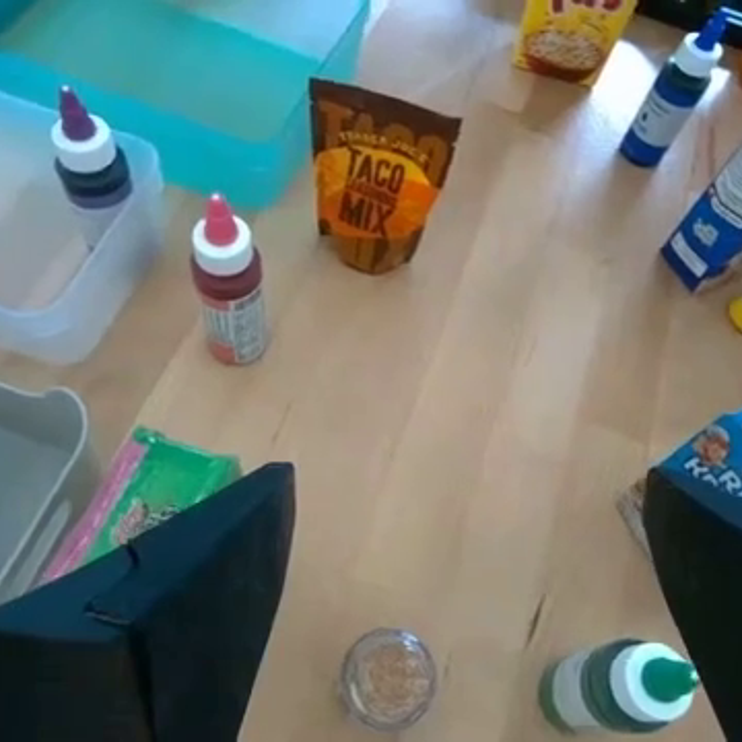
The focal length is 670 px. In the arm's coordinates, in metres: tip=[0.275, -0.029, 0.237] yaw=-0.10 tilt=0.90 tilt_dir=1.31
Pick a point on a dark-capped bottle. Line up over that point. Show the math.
Dark-capped bottle: at (87, 153)
Spot straight below the gripper: (344, 662)
Offset right in the image ≈ -0.142 m
Offset up in the image ≈ 0.224 m
Image right, in the arm's axes = (cos(yaw), sin(yaw)) = (cos(-0.10), sin(-0.10)) = (0.995, -0.100)
Image up, in the arm's axes = (-sin(yaw), cos(yaw)) = (0.100, 0.995)
Move = offset right * image right + offset up * image up = -0.142 * (0.995, -0.100) + 0.224 * (0.100, 0.995) = (-0.119, 0.237) m
Goal = tip + move = (0.275, -0.029) + (-0.119, 0.237) = (0.156, 0.208) m
Distance to move = sqrt((-0.119)^2 + 0.237^2) = 0.265 m
Already lined up (within 0.02 m)? 0.265 >= 0.02, so no
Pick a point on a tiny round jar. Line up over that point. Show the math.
Tiny round jar: at (390, 670)
Spot straight below the gripper: (344, 662)
Offset right in the image ≈ 0.017 m
Offset up in the image ≈ -0.003 m
Image right, in the arm's axes = (cos(yaw), sin(yaw)) = (cos(-0.10), sin(-0.10)) = (0.995, -0.100)
Image up, in the arm's axes = (-sin(yaw), cos(yaw)) = (0.100, 0.995)
Move = offset right * image right + offset up * image up = 0.017 * (0.995, -0.100) + (-0.003) * (0.100, 0.995) = (0.017, -0.005) m
Goal = tip + move = (0.275, -0.029) + (0.017, -0.005) = (0.292, -0.034) m
Distance to move = sqrt(0.017^2 + (-0.005)^2) = 0.018 m
Already lined up (within 0.02 m)? 0.018 < 0.02, so yes
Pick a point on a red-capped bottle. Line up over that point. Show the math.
Red-capped bottle: at (225, 291)
Spot straight below the gripper: (344, 662)
Offset right in the image ≈ -0.068 m
Offset up in the image ≈ 0.164 m
Image right, in the arm's axes = (cos(yaw), sin(yaw)) = (cos(-0.10), sin(-0.10)) = (0.995, -0.100)
Image up, in the arm's axes = (-sin(yaw), cos(yaw)) = (0.100, 0.995)
Move = offset right * image right + offset up * image up = -0.068 * (0.995, -0.100) + 0.164 * (0.100, 0.995) = (-0.051, 0.170) m
Goal = tip + move = (0.275, -0.029) + (-0.051, 0.170) = (0.224, 0.141) m
Distance to move = sqrt((-0.051)^2 + 0.170^2) = 0.177 m
Already lined up (within 0.02 m)? 0.177 >= 0.02, so no
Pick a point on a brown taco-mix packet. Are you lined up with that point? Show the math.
Brown taco-mix packet: at (382, 174)
Spot straight below the gripper: (344, 662)
Offset right in the image ≈ 0.006 m
Offset up in the image ≈ 0.248 m
Image right, in the arm's axes = (cos(yaw), sin(yaw)) = (cos(-0.10), sin(-0.10)) = (0.995, -0.100)
Image up, in the arm's axes = (-sin(yaw), cos(yaw)) = (0.100, 0.995)
Move = offset right * image right + offset up * image up = 0.006 * (0.995, -0.100) + 0.248 * (0.100, 0.995) = (0.031, 0.246) m
Goal = tip + move = (0.275, -0.029) + (0.031, 0.246) = (0.306, 0.217) m
Distance to move = sqrt(0.031^2 + 0.246^2) = 0.248 m
Lined up (within 0.02 m)? 0.248 >= 0.02, so no
